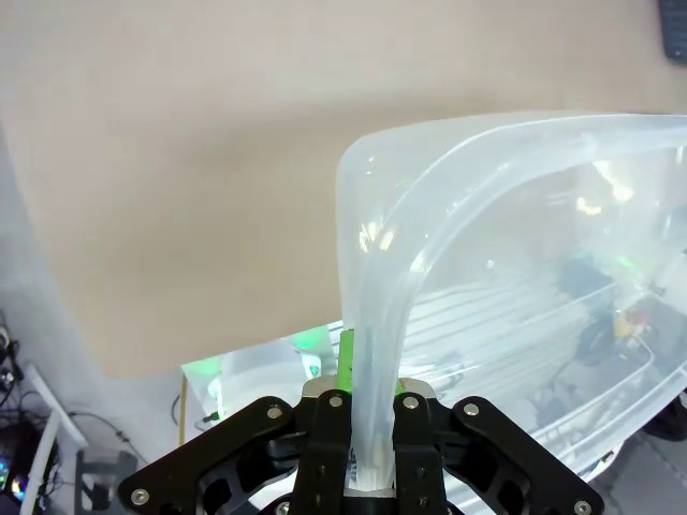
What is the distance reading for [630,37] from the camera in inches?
15.46

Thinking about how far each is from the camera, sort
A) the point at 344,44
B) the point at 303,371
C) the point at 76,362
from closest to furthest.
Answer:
the point at 344,44 → the point at 303,371 → the point at 76,362

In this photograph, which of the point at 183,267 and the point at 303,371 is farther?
the point at 303,371

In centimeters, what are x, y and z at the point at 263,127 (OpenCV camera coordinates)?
(-7.4, -12.6, 34.0)

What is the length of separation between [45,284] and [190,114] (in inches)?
49.94

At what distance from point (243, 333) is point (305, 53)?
0.299 meters

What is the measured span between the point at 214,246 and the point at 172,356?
0.146 m

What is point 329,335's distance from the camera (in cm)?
61.7

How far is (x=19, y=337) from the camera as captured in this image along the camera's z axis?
1.161m

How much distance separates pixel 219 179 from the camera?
349 mm

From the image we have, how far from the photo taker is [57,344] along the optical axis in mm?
1228

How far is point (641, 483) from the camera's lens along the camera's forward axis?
2.220 metres

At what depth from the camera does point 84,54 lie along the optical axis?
0.859 feet

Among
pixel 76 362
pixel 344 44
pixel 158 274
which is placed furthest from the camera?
pixel 76 362

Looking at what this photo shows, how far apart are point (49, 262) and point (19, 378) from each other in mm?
1503

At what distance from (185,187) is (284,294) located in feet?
0.508

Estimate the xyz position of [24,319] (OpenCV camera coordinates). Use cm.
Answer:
(-124.5, 21.9, 114.2)

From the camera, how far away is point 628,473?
2.406m

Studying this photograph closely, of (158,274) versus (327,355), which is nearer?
(158,274)

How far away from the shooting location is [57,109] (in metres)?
0.274

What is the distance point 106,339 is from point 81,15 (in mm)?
344

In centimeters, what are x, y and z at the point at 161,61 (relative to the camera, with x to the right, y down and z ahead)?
(-16.2, -18.0, 28.9)

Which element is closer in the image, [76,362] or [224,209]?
[224,209]
